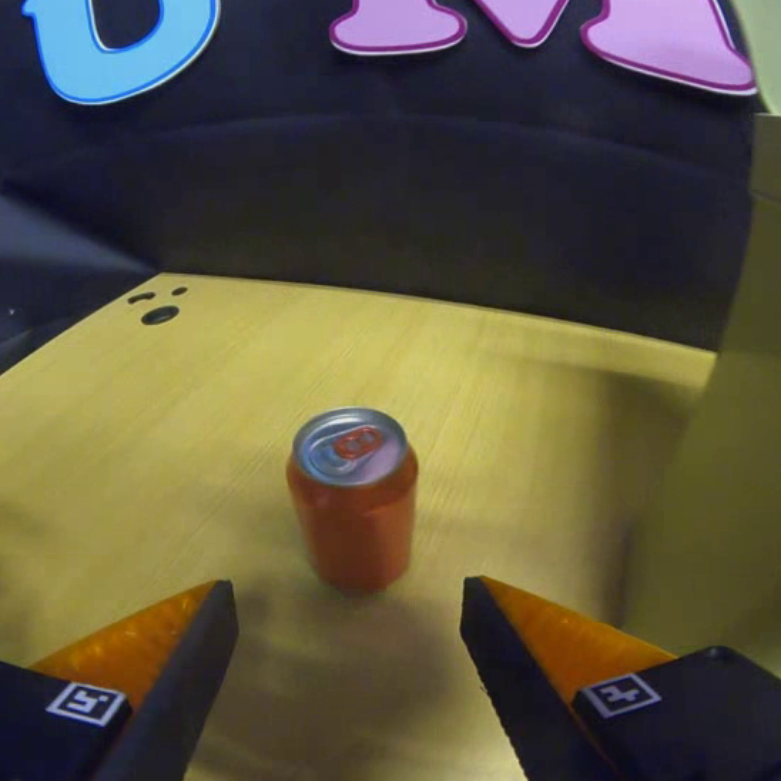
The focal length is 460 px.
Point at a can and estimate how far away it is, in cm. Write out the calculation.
Pixel: (349, 471)
Endpoints: (292, 500), (414, 500)
Apparent span = 414 - 292 = 122 px
Actual span ≈ 5.7 cm
Distance from the camera = focal length · actual span / apparent span = 460 · 5.7 / 122 = 21.5 cm
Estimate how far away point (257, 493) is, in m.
0.332
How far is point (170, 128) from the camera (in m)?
0.412
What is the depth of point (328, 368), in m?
0.454
